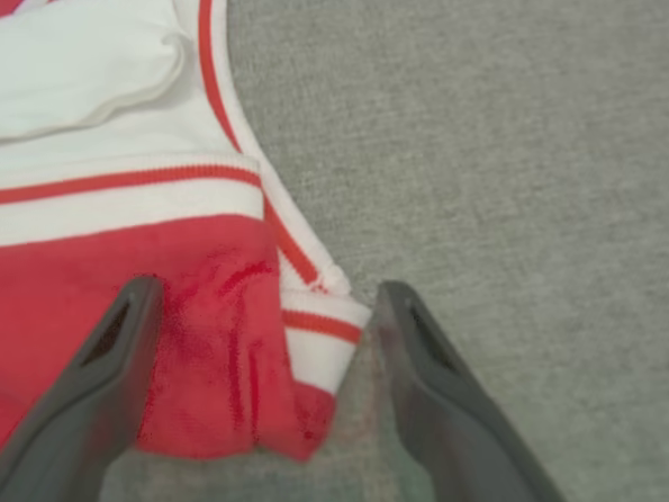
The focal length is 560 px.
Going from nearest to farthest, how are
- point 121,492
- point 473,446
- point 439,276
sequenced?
point 473,446
point 121,492
point 439,276

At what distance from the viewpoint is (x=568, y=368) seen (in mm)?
108

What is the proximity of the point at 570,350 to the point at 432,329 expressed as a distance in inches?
1.39

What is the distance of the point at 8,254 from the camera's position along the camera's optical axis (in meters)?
0.105

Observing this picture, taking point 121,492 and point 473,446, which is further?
point 121,492

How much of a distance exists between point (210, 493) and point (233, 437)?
1.1 cm

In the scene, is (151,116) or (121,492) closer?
(121,492)

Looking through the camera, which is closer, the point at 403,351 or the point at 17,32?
the point at 403,351

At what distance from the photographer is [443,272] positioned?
11.6cm

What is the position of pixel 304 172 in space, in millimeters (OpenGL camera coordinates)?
(-7, 18, -127)

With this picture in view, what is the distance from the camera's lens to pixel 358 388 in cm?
10.5

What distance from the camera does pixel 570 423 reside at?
10.3 cm

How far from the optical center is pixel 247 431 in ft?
0.314

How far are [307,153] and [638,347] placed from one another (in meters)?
0.079

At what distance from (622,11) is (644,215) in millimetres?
64

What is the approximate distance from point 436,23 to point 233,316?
0.101 metres

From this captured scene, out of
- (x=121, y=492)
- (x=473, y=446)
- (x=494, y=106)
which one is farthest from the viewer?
(x=494, y=106)

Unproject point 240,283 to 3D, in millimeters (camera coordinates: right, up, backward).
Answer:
(-18, -6, -102)

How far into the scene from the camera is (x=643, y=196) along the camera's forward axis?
0.126 metres

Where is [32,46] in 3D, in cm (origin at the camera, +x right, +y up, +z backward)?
(-7.5, 5.1, -13.0)

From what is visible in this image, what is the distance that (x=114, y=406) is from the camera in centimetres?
7.6

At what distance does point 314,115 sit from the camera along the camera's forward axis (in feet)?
0.445

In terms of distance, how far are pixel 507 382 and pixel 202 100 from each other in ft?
0.302
